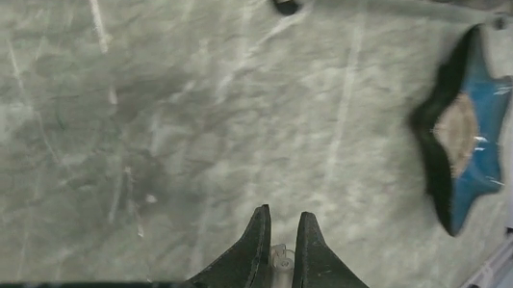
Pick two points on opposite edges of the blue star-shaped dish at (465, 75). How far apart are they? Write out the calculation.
Real size ≈ 20.6 cm
Edges: (445, 229), (472, 28)
Size in the image = √((472 - 445)² + (229 - 28)²) = 203 px
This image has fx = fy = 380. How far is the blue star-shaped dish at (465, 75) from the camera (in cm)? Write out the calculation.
Depth = focal length · real size / size in the image = 380 · 20.6 / 203 = 38.6 cm
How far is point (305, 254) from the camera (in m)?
0.097
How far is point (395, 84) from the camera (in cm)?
35.1
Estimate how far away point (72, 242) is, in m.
0.179
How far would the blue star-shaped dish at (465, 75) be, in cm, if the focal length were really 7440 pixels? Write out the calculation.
Depth = focal length · real size / size in the image = 7440 · 20.6 / 203 = 755.0 cm
